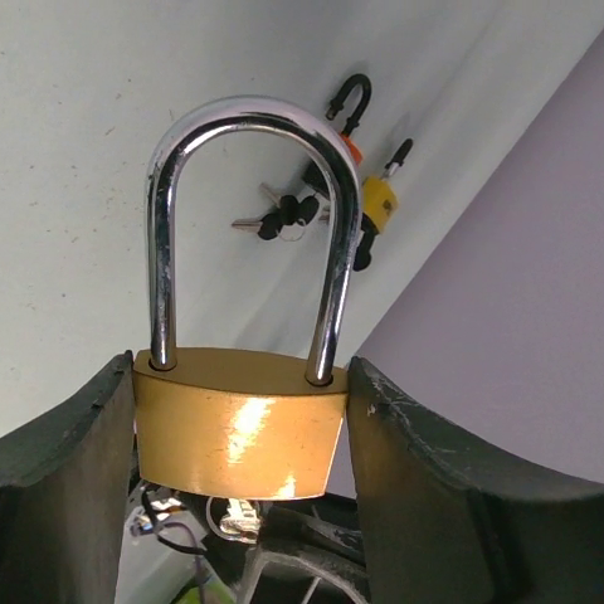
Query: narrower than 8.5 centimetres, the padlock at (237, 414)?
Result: yes
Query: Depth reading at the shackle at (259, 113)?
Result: 10.7 centimetres
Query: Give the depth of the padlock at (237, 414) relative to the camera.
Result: 13.2 centimetres
